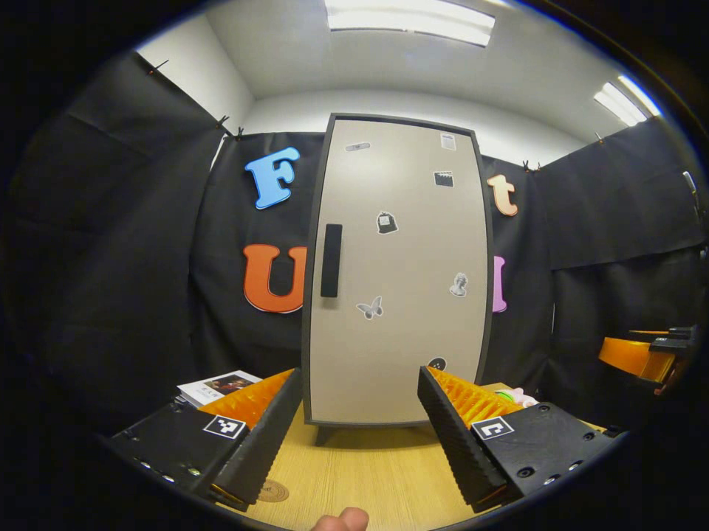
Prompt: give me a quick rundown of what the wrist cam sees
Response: A tall pale cabinet with a dark frame, a black handle and several grey stickers stands on a light wood surface, with the gripper's black and orange fingers in front of it. Black cloth hangs around the workspace with big colourful letters on it, including a blue F and a red-orange U. Part of another orange-tipped gripper shows at the right, and a fingertip pokes in at the bottom.

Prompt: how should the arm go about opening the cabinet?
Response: Grip the black vertical handle on the left side of the door and pull gently toward the camera, easing off if the cabinet starts to tip.

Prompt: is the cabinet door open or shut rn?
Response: It looks shut.

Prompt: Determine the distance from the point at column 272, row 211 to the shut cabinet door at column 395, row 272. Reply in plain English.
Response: Close to 69.7 centimeters.

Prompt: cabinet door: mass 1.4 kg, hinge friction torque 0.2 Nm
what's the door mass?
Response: The door mass is 1.4 kg.

